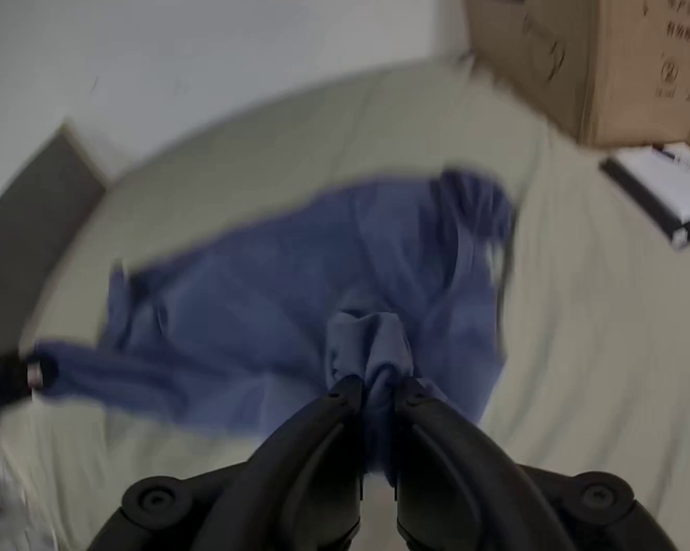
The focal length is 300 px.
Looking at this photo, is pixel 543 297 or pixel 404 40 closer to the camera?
pixel 543 297

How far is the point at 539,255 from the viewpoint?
0.741 ft

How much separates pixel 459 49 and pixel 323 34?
39.6 cm

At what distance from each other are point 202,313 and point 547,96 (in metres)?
0.579

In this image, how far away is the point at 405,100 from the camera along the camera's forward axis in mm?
461

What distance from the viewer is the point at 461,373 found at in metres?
0.186

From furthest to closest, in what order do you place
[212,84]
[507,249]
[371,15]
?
[212,84] → [371,15] → [507,249]

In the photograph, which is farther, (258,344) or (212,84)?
(212,84)

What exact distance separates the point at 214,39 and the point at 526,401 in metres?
1.081

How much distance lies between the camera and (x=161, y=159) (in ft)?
2.392

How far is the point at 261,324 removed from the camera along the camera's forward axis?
256mm

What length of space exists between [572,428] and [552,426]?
16mm

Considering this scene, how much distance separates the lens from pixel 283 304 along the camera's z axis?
25.9cm

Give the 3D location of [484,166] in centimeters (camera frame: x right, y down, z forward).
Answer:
(16.4, -12.8, 30.8)

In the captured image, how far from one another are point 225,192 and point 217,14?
2.183 feet

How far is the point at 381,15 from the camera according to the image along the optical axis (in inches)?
24.57

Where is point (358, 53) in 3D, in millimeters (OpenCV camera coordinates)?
(26, -665, 726)

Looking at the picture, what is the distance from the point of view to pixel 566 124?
1.044 ft

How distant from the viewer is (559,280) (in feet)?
0.679

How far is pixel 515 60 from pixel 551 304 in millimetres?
506

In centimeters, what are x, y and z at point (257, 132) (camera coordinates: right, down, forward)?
(-19.2, -29.9, 56.6)

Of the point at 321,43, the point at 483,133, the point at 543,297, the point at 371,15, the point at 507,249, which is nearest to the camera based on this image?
the point at 543,297

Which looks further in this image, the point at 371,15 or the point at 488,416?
the point at 371,15
